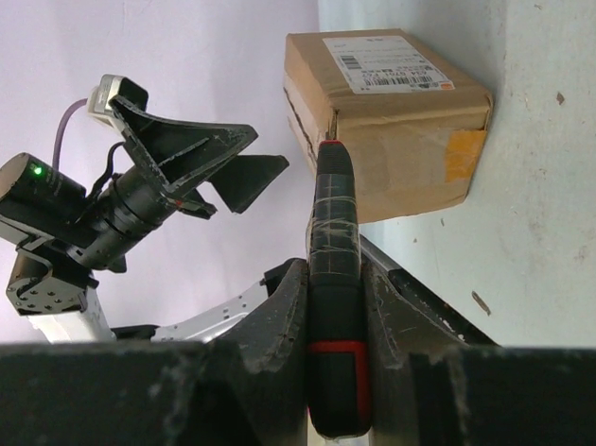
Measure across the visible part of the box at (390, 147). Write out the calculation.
Actual size ≈ 17.2 cm
Endpoints: (384, 29), (394, 217)
Size in the image = √((394 - 384)² + (217 - 29)²) = 188 px
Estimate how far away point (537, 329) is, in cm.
27.9
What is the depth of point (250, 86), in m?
0.780
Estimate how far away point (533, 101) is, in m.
0.258
